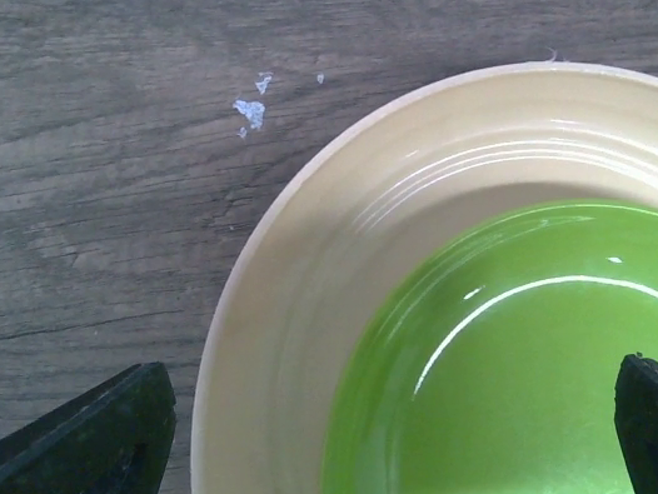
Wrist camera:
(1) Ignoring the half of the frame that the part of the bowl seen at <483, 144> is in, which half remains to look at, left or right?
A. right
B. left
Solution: B. left
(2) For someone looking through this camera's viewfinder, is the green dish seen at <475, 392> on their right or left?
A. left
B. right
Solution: B. right
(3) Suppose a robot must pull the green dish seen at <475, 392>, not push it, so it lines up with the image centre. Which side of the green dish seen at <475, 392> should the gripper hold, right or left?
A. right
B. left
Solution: B. left
